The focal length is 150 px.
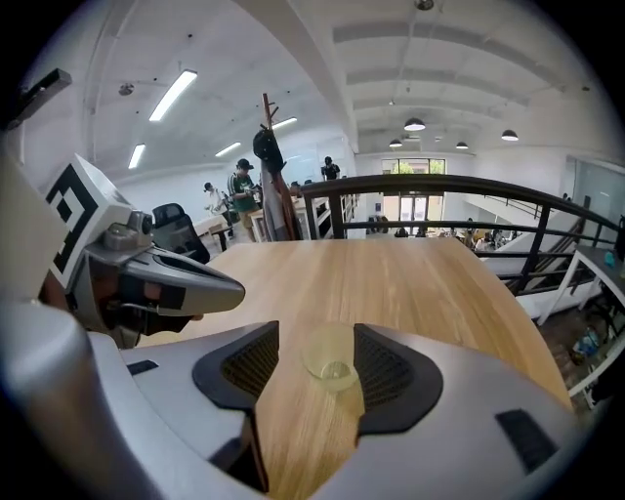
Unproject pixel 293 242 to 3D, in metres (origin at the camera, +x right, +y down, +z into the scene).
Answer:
(-0.099, -0.046, 0.721)

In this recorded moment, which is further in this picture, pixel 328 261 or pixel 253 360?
pixel 328 261

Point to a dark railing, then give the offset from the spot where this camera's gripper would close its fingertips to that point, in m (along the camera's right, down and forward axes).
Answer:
[439, 187], offset (0.578, -0.347, 0.404)

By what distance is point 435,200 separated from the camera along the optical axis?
4.760 meters

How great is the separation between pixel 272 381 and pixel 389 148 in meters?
6.878

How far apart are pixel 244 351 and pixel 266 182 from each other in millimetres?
1069

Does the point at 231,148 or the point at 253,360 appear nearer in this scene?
the point at 253,360

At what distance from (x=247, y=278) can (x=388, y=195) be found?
21.777 feet

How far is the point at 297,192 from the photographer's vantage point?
227.8 cm

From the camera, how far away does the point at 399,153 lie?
4.658 m

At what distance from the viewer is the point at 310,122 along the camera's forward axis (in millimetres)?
3523

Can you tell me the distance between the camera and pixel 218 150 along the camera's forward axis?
13.691 ft

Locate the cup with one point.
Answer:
(331, 356)

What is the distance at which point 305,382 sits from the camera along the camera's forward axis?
189 millimetres

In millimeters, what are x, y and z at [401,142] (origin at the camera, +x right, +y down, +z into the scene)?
(3350, -4168, 4305)

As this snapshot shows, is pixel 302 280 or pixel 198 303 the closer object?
pixel 198 303

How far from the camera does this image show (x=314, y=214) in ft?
2.630

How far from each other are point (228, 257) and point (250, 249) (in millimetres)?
124

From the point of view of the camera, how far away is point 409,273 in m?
0.371

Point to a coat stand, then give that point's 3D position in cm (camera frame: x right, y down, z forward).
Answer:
[270,177], at (-28.9, -51.0, 91.9)
